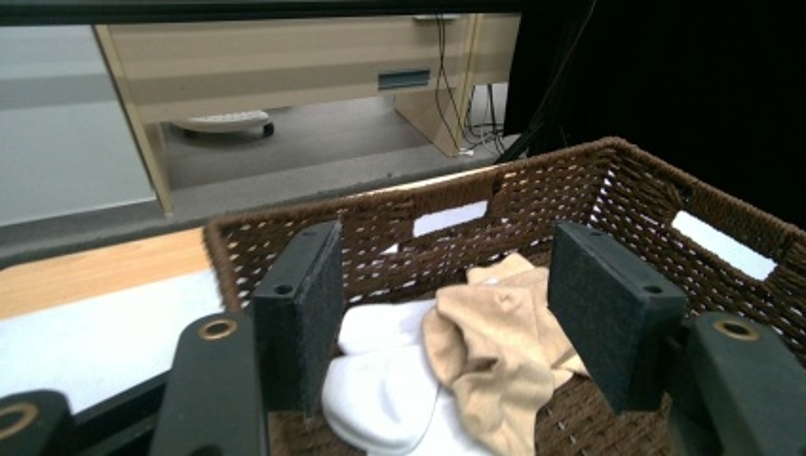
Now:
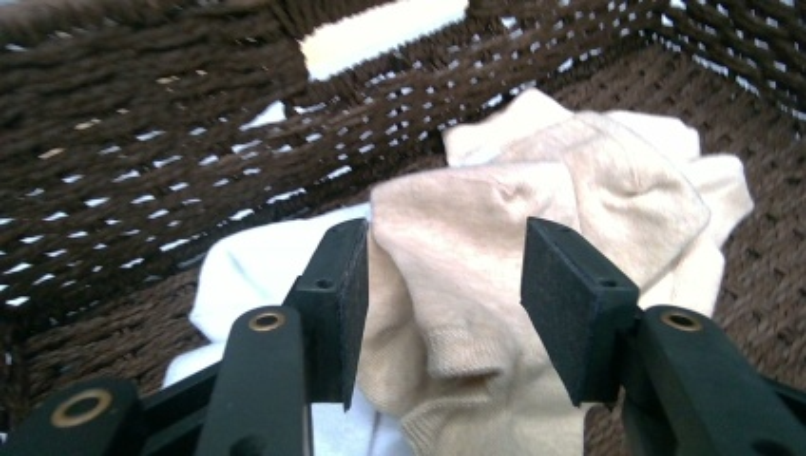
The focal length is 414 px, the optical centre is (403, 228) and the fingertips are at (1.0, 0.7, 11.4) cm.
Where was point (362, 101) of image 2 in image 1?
[432, 249]
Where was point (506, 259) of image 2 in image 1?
[499, 330]
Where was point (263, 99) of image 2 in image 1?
[392, 242]
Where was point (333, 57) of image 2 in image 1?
[425, 228]
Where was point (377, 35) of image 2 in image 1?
[445, 220]
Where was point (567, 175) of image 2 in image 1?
[530, 295]
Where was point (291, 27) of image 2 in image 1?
[414, 214]
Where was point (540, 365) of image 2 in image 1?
[515, 372]
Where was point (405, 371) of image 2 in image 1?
[455, 365]
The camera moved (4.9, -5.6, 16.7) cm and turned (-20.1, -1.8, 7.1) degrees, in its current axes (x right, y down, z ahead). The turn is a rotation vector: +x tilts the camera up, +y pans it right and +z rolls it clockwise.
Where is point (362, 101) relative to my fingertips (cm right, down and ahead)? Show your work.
Match in image 1: (432, 249)
Lens distortion: small
Without the rotation = (432, 249) rotated by (20.1, 1.8, -7.1) degrees = (440, 95)
Shift in x = 440 − 362 = 78 px
Pixels from centre = 440 − 403 = 37 px
Depth = (focal length × move right − pixels from centre × move ahead) ÷ shift = (414 × 4.9 − 37 × 16.7) ÷ 78 = (2028.6 − 617.9) ÷ 78 = 1410.7 ÷ 78 = 18.1 cm
Right of the camera = (x − centre x) × depth ÷ focal length = (362 − 403) × 18.1 ÷ 414 = -1.8 cm
Down from the camera = (y − centre y) × depth ÷ focal length = (101 − 228) × 18.1 ÷ 414 = -5.6 cm
From the fingertips = (right, down, depth) − fingertips = (-1.8, -5.6, 18.1) − (1.0, 0.7, 11.4) = (-2.8, -6.3, 6.7) cm
Would closing now pinch that exact spot? no
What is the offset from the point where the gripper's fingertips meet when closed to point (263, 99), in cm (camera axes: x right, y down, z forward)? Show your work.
Match in image 1: (392, 242)
Lens distortion: small
Without the rotation = (392, 242) rotated by (20.1, 1.8, -7.1) degrees = (397, 93)
Shift in x = 397 − 263 = 134 px
Pixels from centre = 397 − 403 = -6 px
Depth = (focal length × move right − pixels from centre × move ahead) ÷ shift = (414 × 4.9 − (-6) × 16.7) ÷ 134 = (2028.6 − (-100.2)) ÷ 134 = 2128.8 ÷ 134 = 15.9 cm
Right of the camera = (x − centre x) × depth ÷ focal length = (263 − 403) × 15.9 ÷ 414 = -5.4 cm
Down from the camera = (y − centre y) × depth ÷ focal length = (99 − 228) × 15.9 ÷ 414 = -5.0 cm
From the fingertips = (right, down, depth) − fingertips = (-5.4, -5.0, 15.9) − (1.0, 0.7, 11.4) = (-6.4, -5.7, 4.5) cm
Would closing now pinch that exact spot? no
